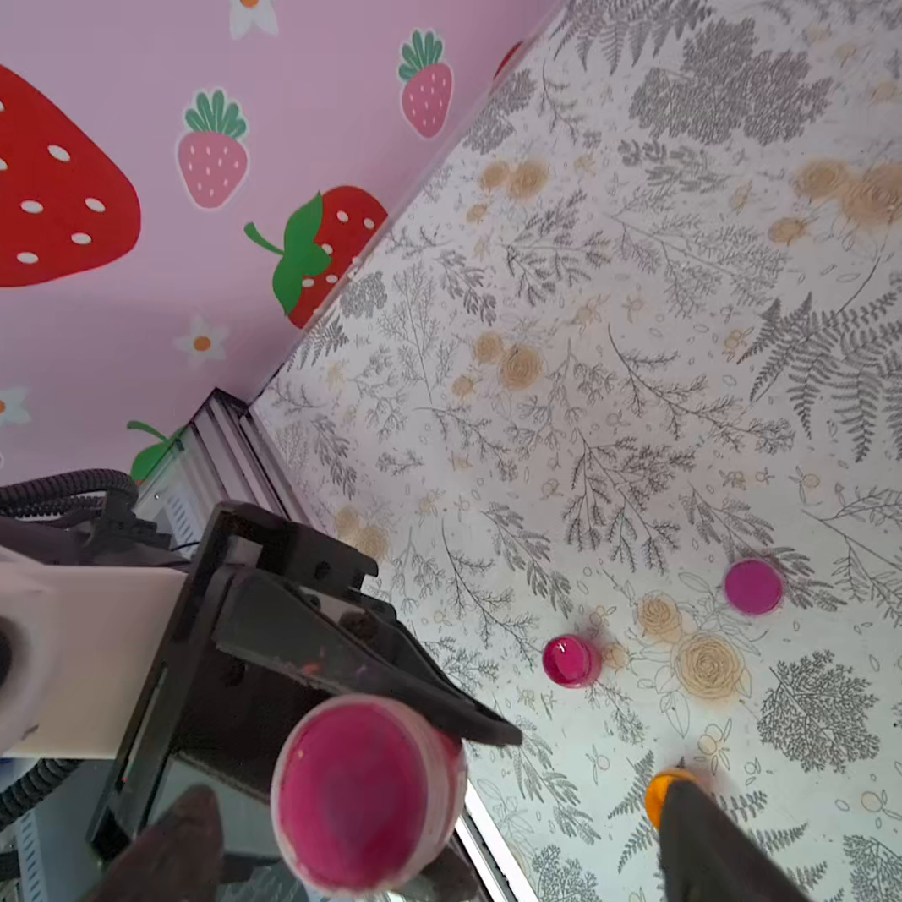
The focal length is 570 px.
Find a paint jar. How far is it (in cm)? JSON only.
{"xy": [369, 784], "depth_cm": 10.5}
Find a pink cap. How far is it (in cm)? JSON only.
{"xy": [752, 582], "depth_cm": 34.8}
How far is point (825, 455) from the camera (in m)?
0.35
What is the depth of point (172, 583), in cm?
16.2
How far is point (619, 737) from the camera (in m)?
0.38
